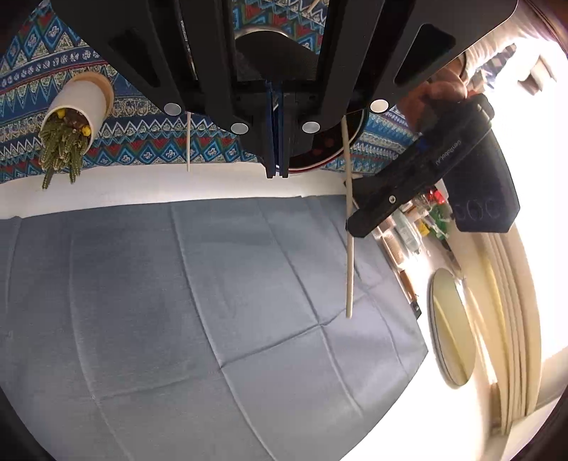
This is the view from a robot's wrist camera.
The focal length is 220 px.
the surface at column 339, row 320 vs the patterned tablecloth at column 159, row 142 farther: The surface at column 339, row 320.
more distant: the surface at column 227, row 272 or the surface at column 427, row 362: The surface at column 427, row 362.
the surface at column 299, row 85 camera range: 2.6 inches.
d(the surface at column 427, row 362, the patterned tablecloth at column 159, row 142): 34.7 inches.
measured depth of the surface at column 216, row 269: 13.8 inches.
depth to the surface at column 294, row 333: 14.0 inches.
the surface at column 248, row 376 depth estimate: 10.8 inches.
